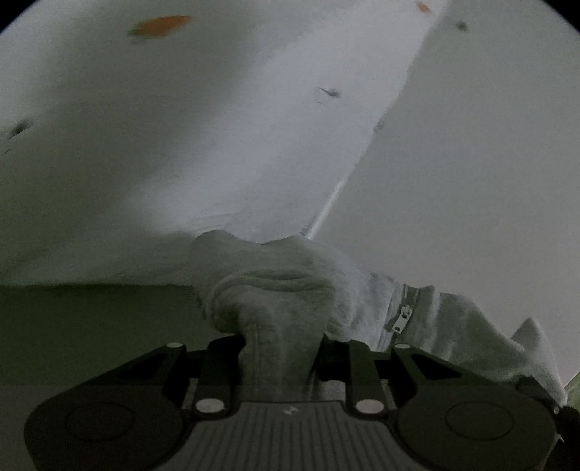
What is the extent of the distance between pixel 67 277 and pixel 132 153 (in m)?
0.227

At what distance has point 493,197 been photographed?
1.453 feet

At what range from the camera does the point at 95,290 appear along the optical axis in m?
0.392

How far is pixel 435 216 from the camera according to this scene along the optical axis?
20.85 inches

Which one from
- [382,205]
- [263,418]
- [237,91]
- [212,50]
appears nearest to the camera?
[263,418]

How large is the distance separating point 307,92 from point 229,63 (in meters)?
0.146

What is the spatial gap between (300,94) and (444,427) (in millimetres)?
435

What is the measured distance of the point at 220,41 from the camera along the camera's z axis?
0.239 meters

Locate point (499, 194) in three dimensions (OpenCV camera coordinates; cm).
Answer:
(44.3, -14.0, 43.4)

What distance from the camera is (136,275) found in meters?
0.408

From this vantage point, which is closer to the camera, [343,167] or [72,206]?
[72,206]

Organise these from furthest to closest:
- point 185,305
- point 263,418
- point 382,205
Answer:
point 382,205, point 185,305, point 263,418

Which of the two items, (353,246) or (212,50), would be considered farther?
(353,246)

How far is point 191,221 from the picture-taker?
1.327 feet

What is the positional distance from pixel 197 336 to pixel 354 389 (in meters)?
0.424

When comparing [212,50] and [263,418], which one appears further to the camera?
[212,50]

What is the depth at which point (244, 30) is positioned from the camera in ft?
0.797

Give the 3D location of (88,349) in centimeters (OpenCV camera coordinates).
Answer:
(-29.6, 13.2, 30.5)

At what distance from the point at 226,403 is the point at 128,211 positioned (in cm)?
34.6

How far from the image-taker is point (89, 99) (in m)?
0.196

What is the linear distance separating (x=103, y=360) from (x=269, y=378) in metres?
0.358

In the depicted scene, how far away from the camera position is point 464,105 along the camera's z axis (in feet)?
1.447

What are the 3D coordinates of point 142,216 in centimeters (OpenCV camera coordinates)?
(-20.7, -6.2, 34.1)
